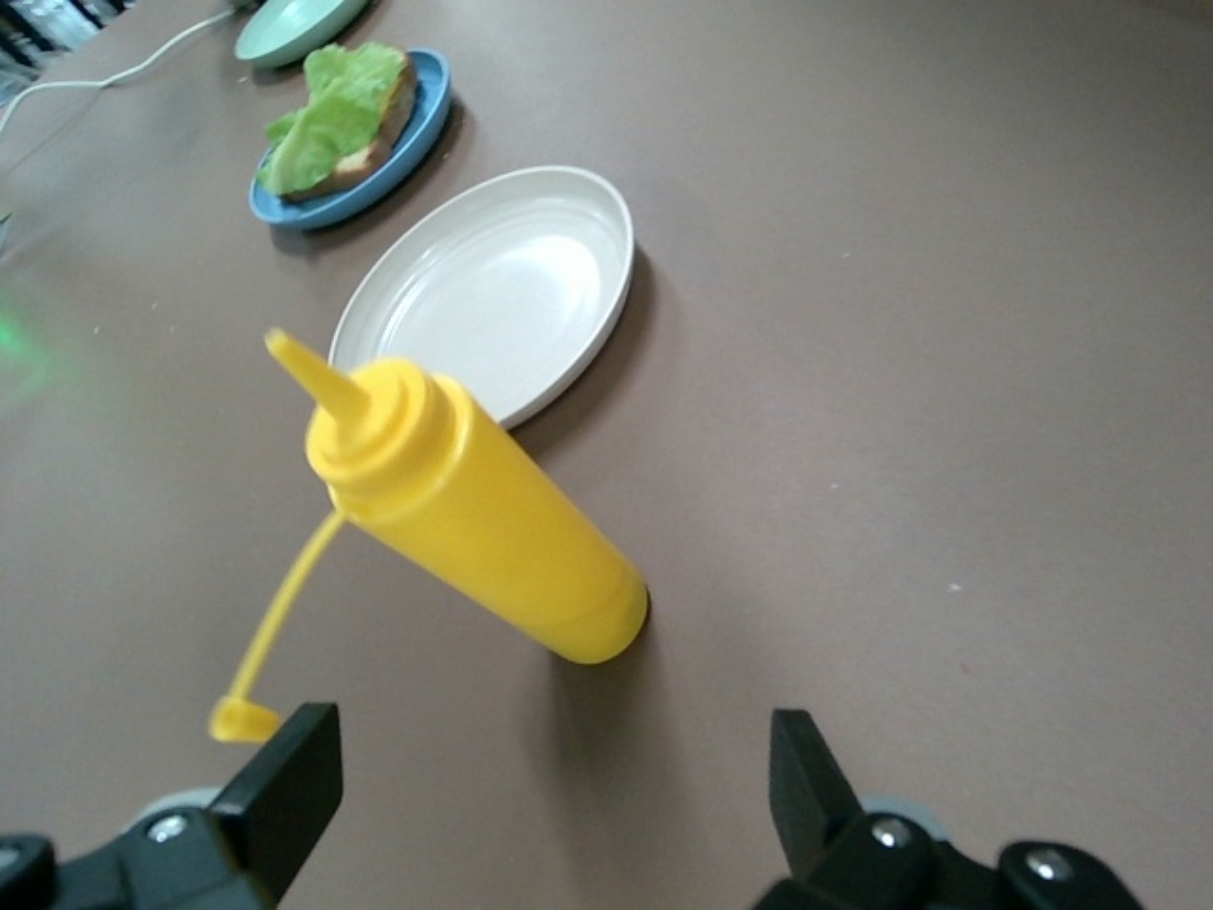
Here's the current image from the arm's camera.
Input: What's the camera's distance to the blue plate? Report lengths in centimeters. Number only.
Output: 59
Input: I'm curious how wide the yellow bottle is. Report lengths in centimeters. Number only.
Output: 5
